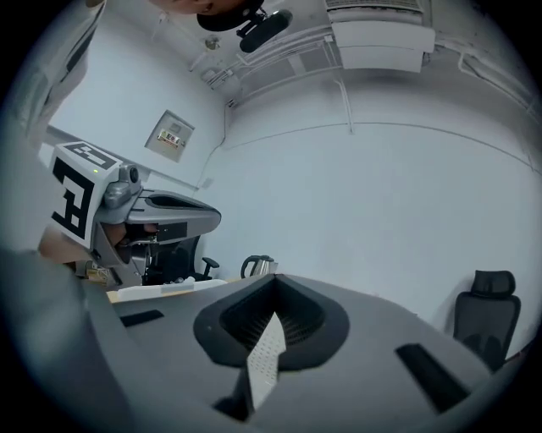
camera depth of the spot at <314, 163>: 96 cm
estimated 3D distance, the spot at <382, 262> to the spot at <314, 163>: 85 cm
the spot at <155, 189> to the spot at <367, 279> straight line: 213 cm
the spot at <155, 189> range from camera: 117 cm
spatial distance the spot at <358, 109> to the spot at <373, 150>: 50 cm
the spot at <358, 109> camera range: 84 cm
